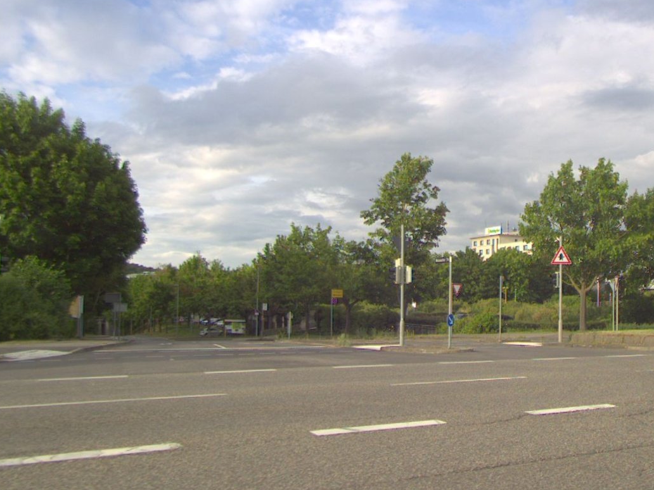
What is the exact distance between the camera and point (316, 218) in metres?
68.2

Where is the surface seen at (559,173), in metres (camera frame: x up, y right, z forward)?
(4.48, 14.99, 38.74)

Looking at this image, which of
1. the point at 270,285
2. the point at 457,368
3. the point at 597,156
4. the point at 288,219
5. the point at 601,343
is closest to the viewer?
the point at 457,368

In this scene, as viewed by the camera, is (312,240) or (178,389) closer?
(178,389)

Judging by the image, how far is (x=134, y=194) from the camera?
42.1 m

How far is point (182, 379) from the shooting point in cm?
1129

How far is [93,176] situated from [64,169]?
1354 mm

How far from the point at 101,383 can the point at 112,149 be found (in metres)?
33.0

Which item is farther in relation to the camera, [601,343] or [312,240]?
[312,240]

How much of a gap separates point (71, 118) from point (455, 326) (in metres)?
27.2

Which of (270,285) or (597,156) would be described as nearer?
(597,156)

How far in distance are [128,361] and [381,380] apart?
22.7 feet

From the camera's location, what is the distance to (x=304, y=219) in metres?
68.5

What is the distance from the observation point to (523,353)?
16.4 metres

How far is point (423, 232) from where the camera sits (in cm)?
4785

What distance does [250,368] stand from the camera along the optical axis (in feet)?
43.0

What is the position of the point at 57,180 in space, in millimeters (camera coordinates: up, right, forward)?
(3066, -13459, 34472)

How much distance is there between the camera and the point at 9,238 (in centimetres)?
3398

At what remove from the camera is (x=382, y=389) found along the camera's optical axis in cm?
970

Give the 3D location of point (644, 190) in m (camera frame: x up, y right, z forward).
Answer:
(3.99, 23.37, 43.47)

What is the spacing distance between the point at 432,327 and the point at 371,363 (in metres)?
29.6

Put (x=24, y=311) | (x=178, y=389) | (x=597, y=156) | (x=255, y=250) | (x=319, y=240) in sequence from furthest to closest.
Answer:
(x=255, y=250) → (x=319, y=240) → (x=597, y=156) → (x=24, y=311) → (x=178, y=389)

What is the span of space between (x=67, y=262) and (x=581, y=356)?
93.6ft
